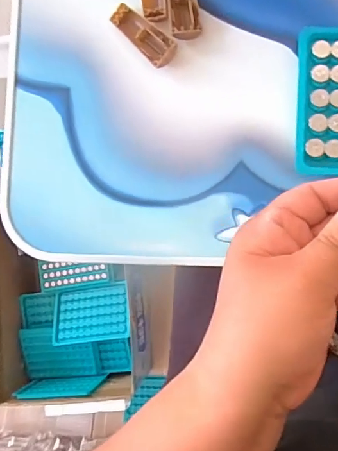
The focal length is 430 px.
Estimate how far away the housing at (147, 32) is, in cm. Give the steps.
Edge pixels: (118, 6), (171, 60)
Actual span: about 5.1 cm
Span in the image = sqrt((171 - 118)^2 + (60 - 6)^2) = 76 px
Depth = focal length * actual span / span in the image = 430 * 5.1 / 76 = 28.9 cm
